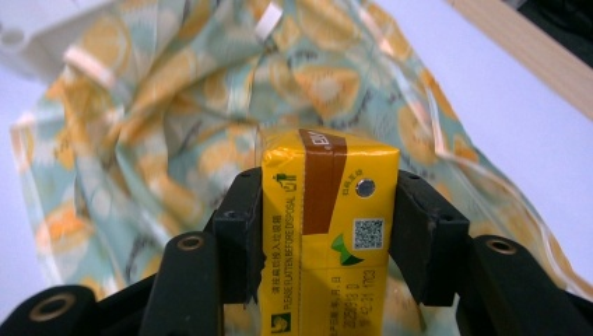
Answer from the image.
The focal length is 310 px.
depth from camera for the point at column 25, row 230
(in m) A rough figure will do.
0.18 m
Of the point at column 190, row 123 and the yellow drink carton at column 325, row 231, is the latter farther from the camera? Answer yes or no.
no
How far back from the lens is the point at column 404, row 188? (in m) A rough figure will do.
0.09 m
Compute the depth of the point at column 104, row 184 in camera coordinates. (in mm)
139 mm
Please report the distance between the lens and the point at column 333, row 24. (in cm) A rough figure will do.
20 cm
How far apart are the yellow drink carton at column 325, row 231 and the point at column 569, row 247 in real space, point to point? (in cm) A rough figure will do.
24 cm
